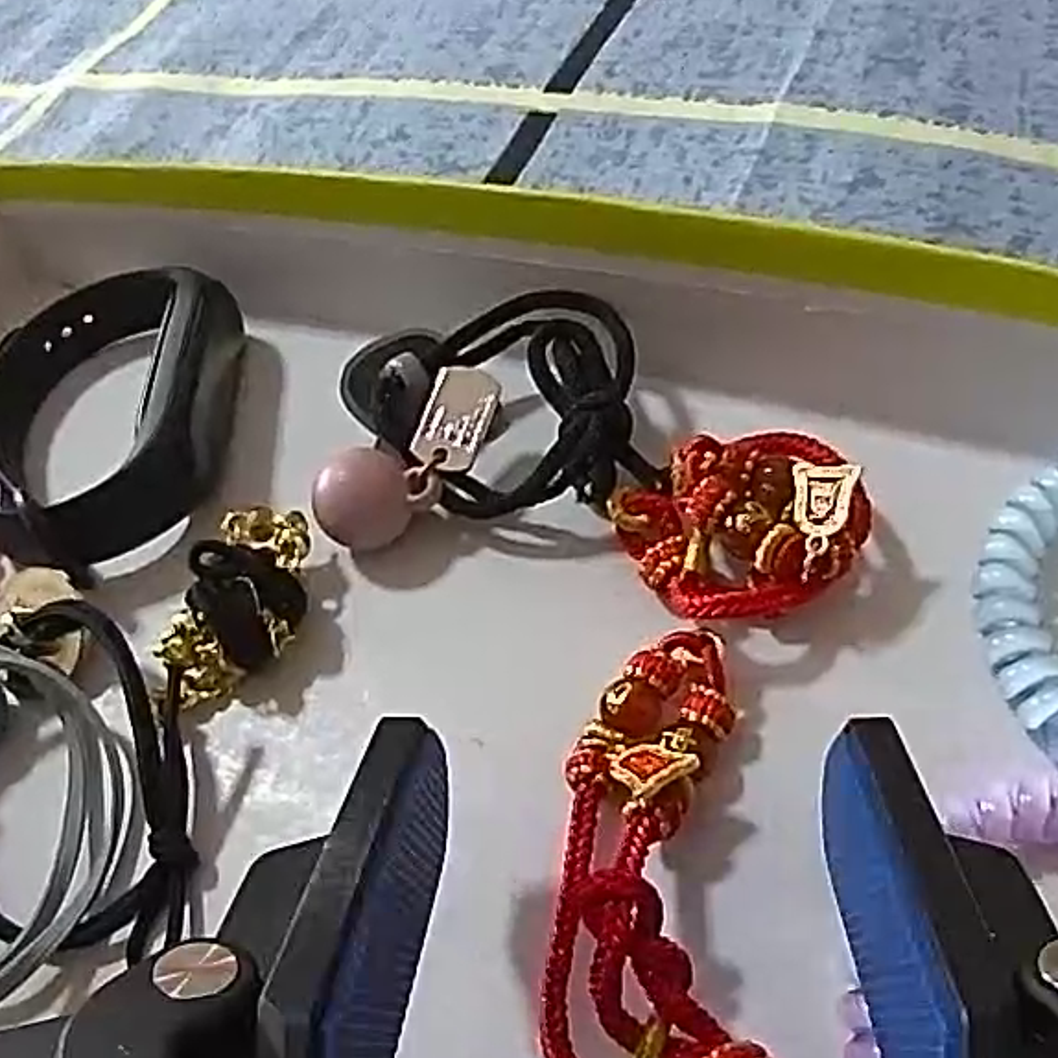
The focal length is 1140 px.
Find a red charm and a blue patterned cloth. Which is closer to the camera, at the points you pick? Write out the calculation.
Red charm: pixel (782, 507), depth ≈ 15.0 cm
Blue patterned cloth: pixel (998, 34), depth ≈ 23.3 cm
Compare the depths: 15.0 < 23.3
Answer: red charm
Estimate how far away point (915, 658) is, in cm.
14.6
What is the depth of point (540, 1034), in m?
0.114
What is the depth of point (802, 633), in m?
0.151
